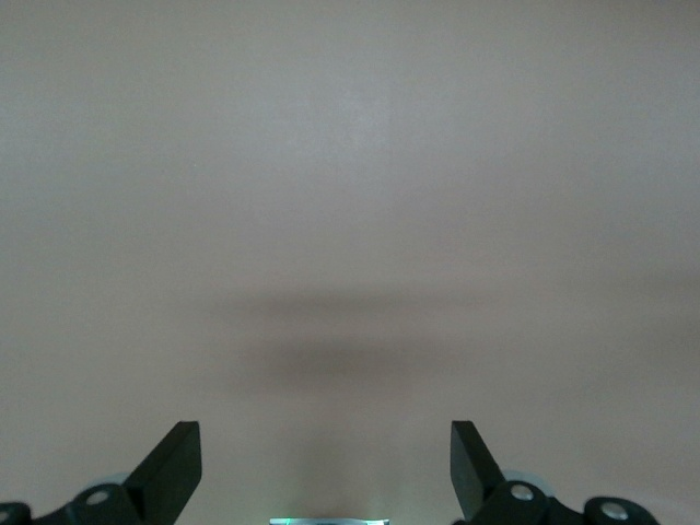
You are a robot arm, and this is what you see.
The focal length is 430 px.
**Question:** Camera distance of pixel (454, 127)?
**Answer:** about 57.5 centimeters

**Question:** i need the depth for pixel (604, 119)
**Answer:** about 57.2 centimeters

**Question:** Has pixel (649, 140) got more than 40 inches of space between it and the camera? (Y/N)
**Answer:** N

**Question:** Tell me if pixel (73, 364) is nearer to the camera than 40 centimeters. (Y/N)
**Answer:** N

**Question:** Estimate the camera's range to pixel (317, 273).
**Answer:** about 61.2 centimeters

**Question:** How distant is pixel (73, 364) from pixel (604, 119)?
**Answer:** about 84.3 centimeters

